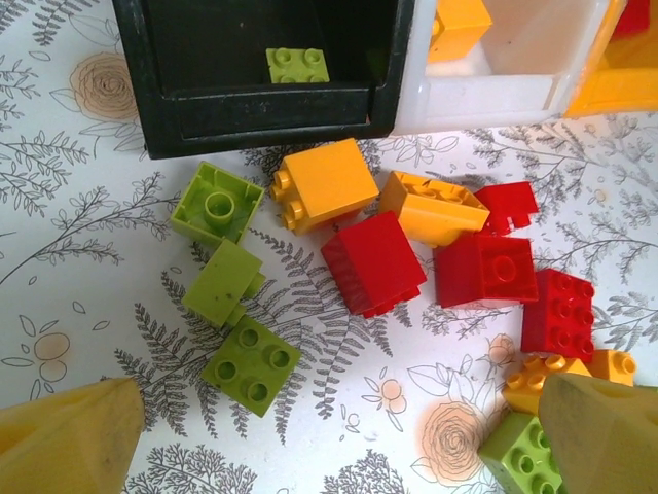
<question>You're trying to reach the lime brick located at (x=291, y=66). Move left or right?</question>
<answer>Left.</answer>
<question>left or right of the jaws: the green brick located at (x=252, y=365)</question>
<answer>Left.</answer>
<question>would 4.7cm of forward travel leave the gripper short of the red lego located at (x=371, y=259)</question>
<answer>Yes.</answer>
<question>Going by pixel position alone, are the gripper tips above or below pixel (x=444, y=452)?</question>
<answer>Above.</answer>
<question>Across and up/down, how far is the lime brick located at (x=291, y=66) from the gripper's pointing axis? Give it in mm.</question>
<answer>Left: 24mm and up: 66mm.</answer>
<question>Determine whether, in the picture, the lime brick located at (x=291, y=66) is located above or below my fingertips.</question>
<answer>Above.</answer>
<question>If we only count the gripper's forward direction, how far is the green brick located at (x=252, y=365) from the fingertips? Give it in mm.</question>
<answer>61mm.</answer>
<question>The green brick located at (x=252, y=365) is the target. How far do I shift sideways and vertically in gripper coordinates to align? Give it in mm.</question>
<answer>Left: 36mm and down: 47mm.</answer>
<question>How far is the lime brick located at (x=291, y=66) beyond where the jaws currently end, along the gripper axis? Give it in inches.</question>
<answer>6.4in.</answer>
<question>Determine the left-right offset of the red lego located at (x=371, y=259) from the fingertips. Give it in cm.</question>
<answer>Right: 1.6cm.</answer>
